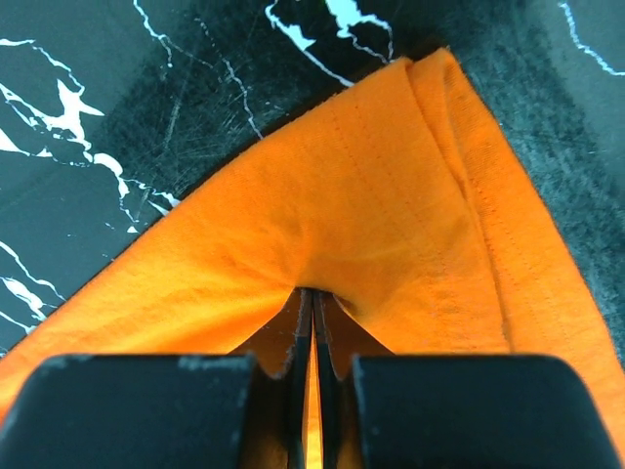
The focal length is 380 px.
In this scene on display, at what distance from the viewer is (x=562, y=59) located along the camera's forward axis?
93 millimetres

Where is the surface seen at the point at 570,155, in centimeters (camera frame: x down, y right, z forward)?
(-2.3, 7.2, 10.6)

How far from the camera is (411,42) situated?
9.5cm

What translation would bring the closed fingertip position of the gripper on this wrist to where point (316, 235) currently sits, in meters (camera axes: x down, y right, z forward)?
(-0.020, 0.002, -0.022)

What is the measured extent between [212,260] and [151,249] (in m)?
0.025

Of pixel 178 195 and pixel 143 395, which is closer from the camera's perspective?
pixel 143 395

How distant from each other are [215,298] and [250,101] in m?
0.081

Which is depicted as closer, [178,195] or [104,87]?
[104,87]

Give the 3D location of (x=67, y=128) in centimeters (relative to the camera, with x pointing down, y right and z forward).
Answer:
(-3.6, -8.2, 12.5)

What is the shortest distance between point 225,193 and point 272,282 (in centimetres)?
3.9

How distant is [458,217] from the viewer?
4.48 inches

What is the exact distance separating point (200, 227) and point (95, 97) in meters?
0.051

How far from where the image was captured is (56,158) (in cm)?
13.3

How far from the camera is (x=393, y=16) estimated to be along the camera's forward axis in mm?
93

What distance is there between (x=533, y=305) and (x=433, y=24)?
94mm

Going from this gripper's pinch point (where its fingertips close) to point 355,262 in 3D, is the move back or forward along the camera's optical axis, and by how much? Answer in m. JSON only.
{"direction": "back", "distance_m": 0.018}

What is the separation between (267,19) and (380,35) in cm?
2.9

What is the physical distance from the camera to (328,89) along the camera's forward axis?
4.16 inches

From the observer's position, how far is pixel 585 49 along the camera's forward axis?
91 millimetres

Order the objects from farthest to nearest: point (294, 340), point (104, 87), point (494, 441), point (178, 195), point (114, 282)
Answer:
1. point (114, 282)
2. point (178, 195)
3. point (104, 87)
4. point (294, 340)
5. point (494, 441)

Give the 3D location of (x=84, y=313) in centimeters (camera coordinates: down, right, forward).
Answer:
(3.5, -10.8, 17.6)

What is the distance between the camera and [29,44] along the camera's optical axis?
11.0 centimetres

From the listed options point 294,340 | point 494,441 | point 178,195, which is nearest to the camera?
point 494,441

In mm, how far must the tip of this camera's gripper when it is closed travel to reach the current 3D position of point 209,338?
56

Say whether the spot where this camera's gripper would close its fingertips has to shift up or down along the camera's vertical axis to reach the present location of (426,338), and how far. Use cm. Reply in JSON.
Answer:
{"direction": "down", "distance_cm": 1.9}

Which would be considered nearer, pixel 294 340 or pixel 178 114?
pixel 294 340

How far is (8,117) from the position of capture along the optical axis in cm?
12.5
